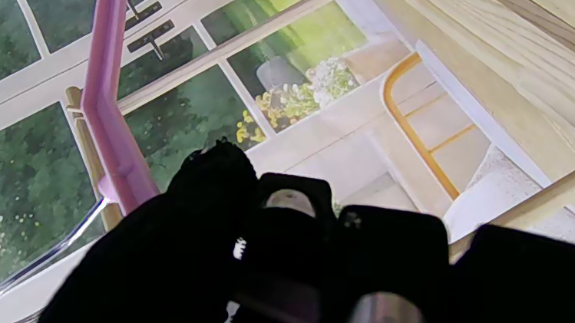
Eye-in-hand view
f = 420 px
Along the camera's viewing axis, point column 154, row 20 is 0.59 m out.
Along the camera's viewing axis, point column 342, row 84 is 0.57 m out.
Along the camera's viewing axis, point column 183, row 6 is 0.60 m out.
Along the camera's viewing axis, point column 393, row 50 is 0.59 m out.
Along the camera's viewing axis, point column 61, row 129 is 0.53 m out.
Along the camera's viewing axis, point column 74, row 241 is 0.47 m out.
